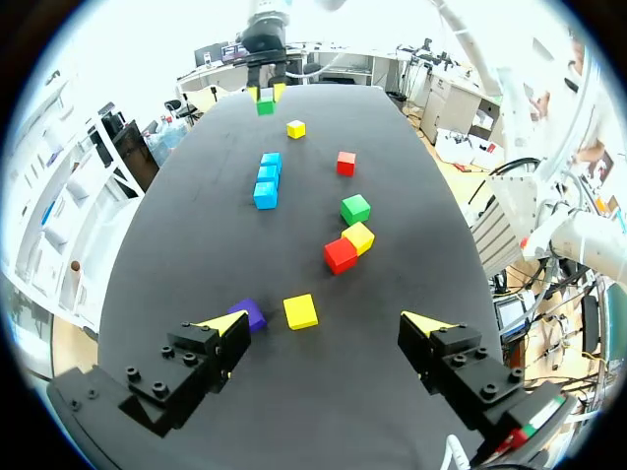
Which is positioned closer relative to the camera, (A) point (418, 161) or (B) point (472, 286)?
(B) point (472, 286)

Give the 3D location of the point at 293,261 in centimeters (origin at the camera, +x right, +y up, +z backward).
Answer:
(-2.6, -3.5, -27.2)

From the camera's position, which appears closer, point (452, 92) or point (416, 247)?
point (416, 247)

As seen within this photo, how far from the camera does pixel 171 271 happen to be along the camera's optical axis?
0.266 meters

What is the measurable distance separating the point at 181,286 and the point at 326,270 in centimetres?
21.3

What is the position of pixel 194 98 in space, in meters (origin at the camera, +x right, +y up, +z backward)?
(-1.178, 1.332, -1.444)

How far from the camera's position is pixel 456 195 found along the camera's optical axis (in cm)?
136.7

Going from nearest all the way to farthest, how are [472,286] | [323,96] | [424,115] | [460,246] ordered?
[472,286], [460,246], [323,96], [424,115]

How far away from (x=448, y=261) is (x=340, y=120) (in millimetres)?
430

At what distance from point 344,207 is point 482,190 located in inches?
75.29

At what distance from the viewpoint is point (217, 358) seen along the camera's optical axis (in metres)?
0.068

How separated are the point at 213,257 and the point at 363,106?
58.8 cm

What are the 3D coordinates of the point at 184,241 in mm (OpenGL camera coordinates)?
(-214, -10, -295)

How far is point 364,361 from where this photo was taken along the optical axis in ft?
0.647

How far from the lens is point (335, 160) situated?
388mm

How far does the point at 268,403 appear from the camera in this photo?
6.77 inches

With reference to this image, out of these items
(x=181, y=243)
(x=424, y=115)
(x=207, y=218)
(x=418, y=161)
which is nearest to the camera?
(x=181, y=243)

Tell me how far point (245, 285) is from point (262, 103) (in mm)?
313

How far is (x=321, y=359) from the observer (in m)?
0.202

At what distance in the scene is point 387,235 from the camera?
288mm

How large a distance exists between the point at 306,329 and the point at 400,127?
529 millimetres

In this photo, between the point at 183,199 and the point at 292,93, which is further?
the point at 292,93

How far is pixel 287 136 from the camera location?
0.445 metres
